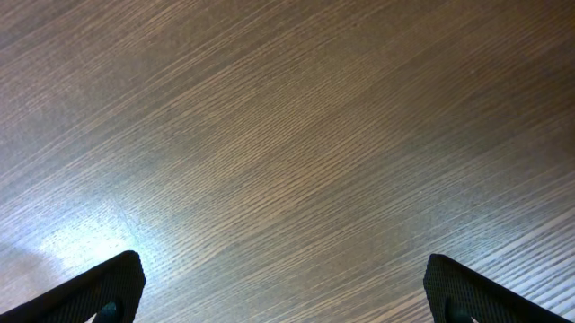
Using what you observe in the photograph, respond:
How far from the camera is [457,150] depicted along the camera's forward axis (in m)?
0.244

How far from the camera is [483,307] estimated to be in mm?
68

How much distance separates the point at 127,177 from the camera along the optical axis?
269 mm

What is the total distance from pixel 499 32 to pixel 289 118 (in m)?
0.188

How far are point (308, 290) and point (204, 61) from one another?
0.224 m

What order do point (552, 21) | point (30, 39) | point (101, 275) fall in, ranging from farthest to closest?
point (30, 39), point (552, 21), point (101, 275)

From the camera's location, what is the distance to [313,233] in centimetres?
25.6

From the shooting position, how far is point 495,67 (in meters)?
0.240

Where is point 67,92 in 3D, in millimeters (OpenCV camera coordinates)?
(-204, -64, 272)

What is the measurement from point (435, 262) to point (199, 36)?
0.835 feet

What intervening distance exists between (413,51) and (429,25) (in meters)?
0.025

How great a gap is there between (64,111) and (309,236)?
0.842 feet

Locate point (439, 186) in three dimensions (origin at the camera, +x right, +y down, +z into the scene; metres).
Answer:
(0.132, 0.022, 0.246)

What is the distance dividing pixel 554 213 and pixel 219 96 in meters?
0.300

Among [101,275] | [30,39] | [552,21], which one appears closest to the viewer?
[101,275]

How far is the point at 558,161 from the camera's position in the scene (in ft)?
0.782

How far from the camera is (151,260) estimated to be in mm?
268

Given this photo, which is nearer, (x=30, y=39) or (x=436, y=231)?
(x=436, y=231)

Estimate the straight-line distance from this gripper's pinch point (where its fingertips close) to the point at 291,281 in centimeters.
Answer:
17.9

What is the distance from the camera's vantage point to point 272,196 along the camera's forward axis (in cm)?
25.8

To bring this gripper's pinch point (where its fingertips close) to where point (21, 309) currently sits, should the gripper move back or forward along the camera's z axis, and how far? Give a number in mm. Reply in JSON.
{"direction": "back", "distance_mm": 36}

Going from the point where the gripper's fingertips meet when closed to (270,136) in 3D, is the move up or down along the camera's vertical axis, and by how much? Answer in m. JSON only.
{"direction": "up", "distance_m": 0.056}

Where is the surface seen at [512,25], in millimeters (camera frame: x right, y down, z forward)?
(188, -112, 238)

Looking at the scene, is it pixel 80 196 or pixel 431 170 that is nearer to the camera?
pixel 431 170

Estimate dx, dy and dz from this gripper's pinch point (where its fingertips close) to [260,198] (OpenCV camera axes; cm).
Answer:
(-2.2, -0.1, 16.4)

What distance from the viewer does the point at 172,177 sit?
265 mm
